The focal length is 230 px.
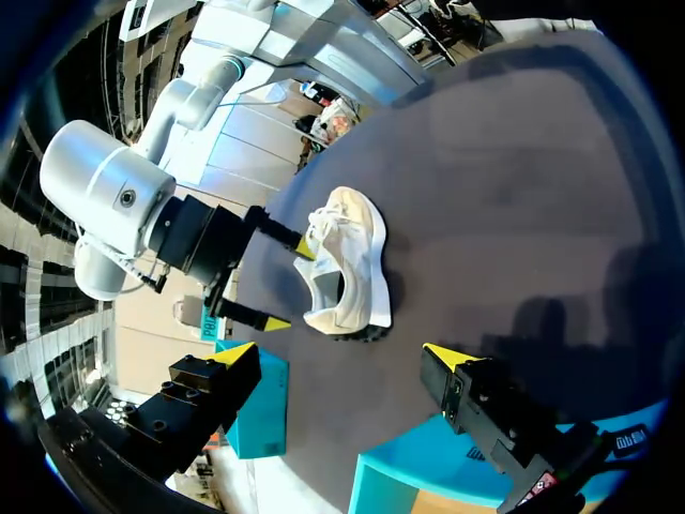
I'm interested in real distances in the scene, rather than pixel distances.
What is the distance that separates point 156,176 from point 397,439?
34.8 centimetres

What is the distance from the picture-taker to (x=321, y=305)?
34.8 centimetres

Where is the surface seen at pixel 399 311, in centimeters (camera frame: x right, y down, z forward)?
(8.8, 7.3, 32.6)

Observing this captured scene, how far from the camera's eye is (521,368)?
0.168m

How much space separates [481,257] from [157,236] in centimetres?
35.8

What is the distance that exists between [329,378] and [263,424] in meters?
0.260

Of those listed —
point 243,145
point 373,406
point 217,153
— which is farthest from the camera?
point 243,145

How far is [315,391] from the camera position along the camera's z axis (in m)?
0.430

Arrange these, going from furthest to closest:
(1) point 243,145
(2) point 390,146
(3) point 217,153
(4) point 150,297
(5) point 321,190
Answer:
(1) point 243,145 > (3) point 217,153 > (4) point 150,297 > (5) point 321,190 > (2) point 390,146

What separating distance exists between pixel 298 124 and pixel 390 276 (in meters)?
2.872

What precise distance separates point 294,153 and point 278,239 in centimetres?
286.5

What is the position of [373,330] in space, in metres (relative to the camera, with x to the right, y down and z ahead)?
(0.049, 0.103, 0.332)

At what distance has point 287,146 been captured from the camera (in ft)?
8.623

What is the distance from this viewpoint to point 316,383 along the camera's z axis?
435 mm

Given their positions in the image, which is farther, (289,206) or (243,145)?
(243,145)

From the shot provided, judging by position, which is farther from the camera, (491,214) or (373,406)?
(373,406)

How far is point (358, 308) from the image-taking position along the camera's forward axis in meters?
0.312

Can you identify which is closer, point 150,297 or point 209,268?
point 209,268

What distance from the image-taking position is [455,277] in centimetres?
26.9

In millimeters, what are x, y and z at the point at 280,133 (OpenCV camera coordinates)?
(-783, -1694, 2552)

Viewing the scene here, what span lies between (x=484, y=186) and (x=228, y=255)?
0.329 metres

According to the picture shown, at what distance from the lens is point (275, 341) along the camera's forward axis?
625 mm

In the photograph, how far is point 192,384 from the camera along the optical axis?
0.061 metres
